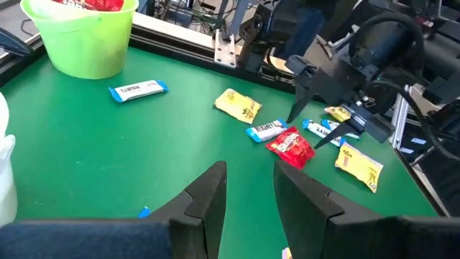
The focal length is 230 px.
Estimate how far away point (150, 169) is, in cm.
29.4
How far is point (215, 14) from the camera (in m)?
2.67
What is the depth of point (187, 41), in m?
0.55
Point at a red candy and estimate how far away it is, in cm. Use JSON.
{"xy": [290, 146], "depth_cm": 39.8}
